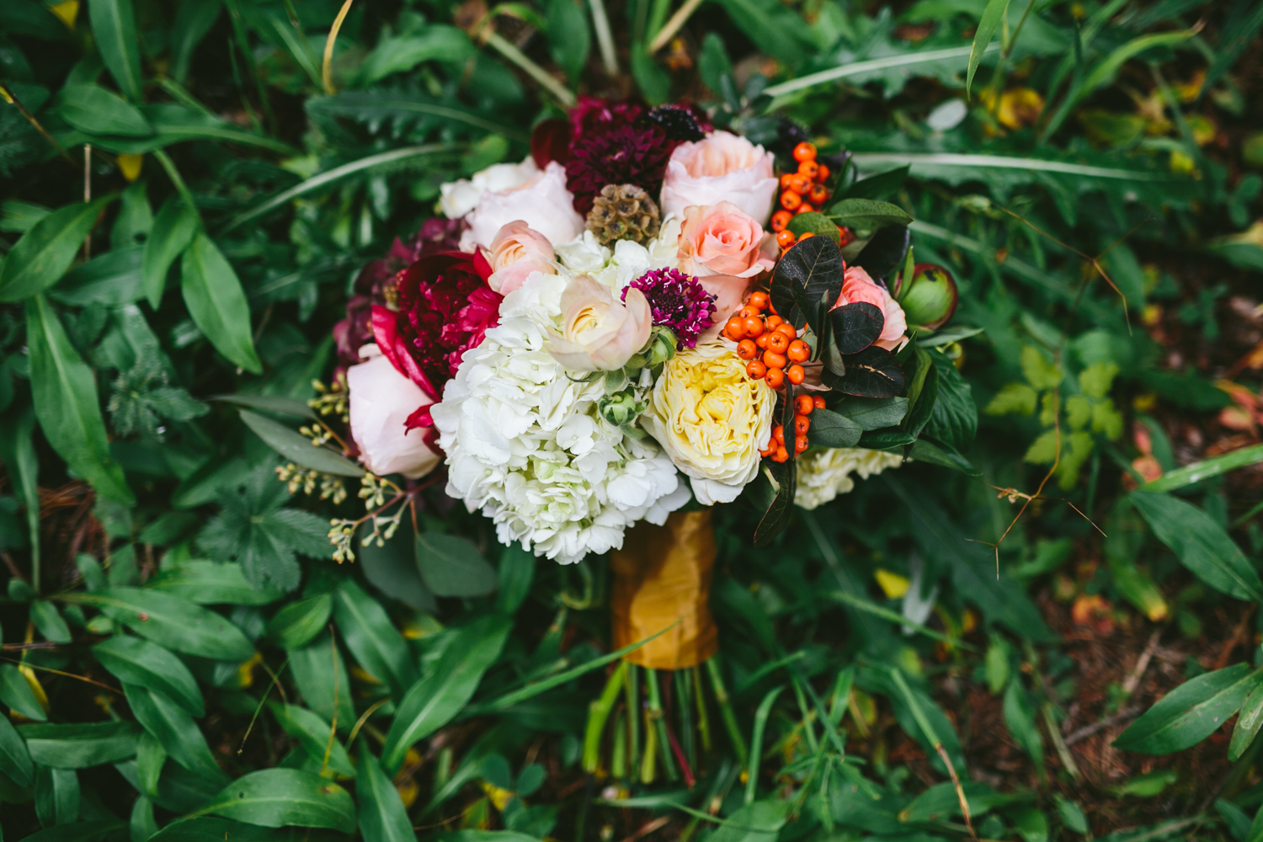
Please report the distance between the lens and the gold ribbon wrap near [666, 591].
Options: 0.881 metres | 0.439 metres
0.439 metres

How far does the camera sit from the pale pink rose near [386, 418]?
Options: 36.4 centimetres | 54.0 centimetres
36.4 centimetres

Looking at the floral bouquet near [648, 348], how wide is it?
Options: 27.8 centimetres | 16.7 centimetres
27.8 centimetres

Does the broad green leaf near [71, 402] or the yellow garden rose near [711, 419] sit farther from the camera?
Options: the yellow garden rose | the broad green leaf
the broad green leaf

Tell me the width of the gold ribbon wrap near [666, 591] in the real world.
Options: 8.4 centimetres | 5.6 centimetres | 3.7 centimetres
5.6 centimetres

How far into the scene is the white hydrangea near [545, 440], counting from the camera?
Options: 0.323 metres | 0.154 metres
0.323 metres

